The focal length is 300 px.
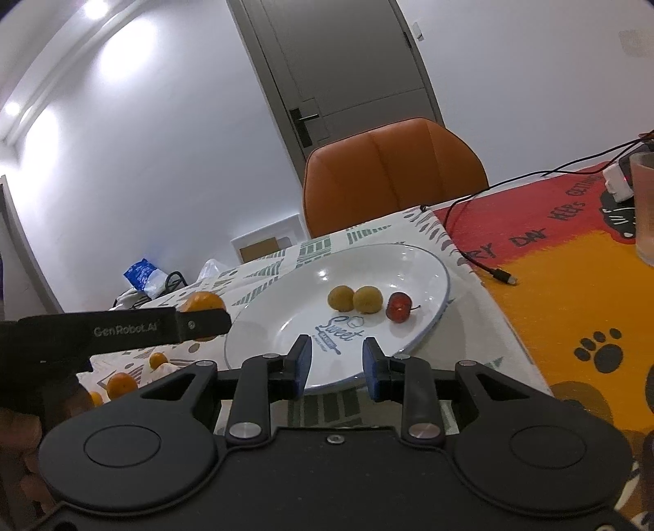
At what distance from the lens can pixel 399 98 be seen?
1.478 meters

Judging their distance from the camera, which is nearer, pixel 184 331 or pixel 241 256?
pixel 184 331

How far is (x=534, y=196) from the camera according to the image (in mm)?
410

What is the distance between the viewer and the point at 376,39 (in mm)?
1335

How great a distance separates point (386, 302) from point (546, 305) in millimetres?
152

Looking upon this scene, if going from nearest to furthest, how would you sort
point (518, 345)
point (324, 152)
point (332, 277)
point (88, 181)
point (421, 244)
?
point (518, 345) → point (332, 277) → point (421, 244) → point (324, 152) → point (88, 181)

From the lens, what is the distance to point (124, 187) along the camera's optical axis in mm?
1663

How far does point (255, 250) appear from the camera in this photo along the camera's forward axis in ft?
5.919

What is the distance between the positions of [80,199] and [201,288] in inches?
82.59

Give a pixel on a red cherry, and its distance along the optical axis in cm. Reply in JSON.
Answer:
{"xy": [399, 307], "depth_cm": 24.7}

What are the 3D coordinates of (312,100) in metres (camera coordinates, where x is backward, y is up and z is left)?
(-1.493, 0.929, 0.127)

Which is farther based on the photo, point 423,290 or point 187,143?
point 187,143

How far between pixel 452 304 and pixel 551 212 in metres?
0.249

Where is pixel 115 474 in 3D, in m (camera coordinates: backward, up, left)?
(-0.034, -0.037, 0.040)

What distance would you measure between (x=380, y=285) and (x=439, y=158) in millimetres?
566

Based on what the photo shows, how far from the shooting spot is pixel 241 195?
1715 mm

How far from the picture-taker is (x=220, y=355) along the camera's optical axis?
314 mm

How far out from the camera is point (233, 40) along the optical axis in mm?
1320
